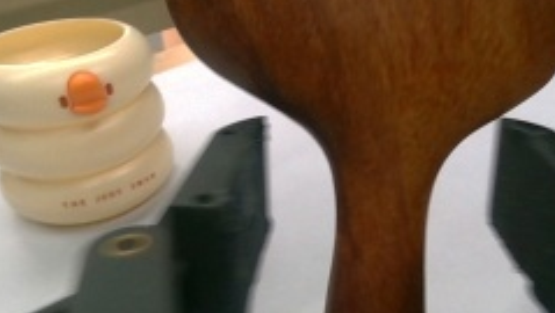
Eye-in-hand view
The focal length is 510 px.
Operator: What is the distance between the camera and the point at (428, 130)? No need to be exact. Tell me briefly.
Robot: That's 3 inches.
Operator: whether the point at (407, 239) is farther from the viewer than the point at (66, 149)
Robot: No
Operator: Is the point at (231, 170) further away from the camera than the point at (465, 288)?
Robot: No
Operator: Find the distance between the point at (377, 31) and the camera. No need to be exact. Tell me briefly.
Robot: Roughly 3 inches from the viewpoint.
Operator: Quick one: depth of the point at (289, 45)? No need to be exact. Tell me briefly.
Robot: That's 3 inches.
